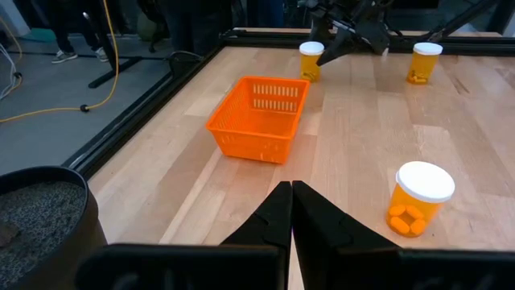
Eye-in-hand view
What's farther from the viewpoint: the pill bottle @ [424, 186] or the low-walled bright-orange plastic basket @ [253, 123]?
the low-walled bright-orange plastic basket
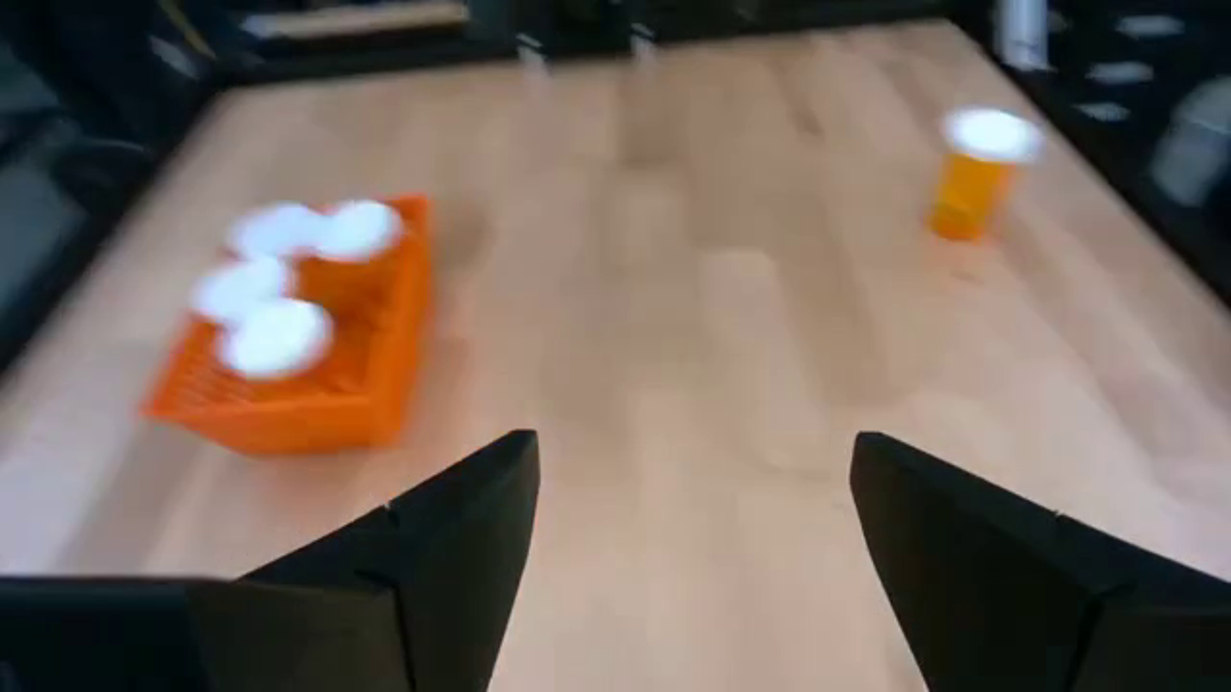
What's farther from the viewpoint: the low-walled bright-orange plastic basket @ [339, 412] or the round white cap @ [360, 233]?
the round white cap
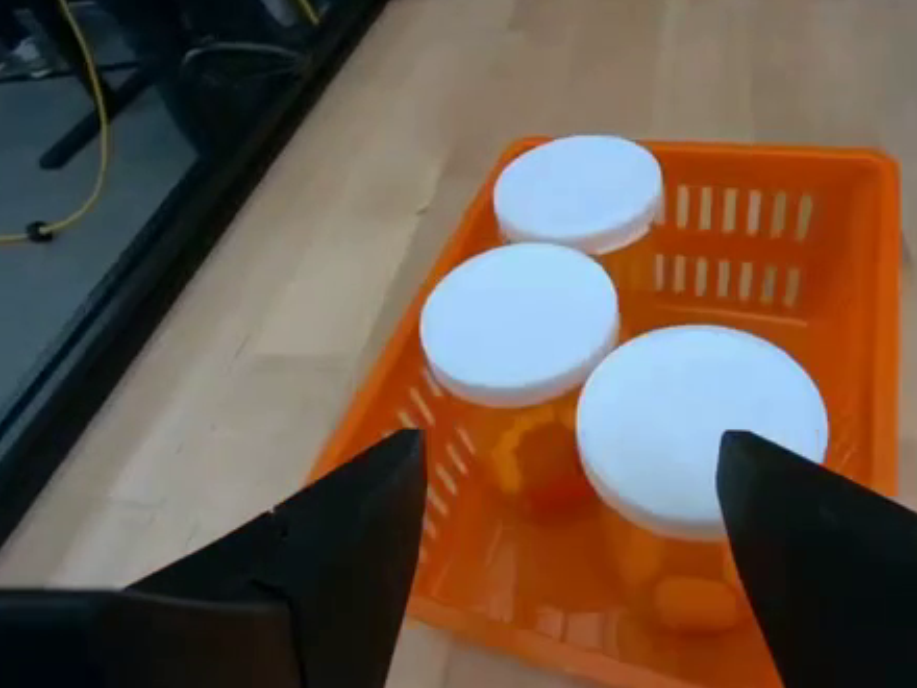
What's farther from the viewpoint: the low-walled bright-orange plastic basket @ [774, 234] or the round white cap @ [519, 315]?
the low-walled bright-orange plastic basket
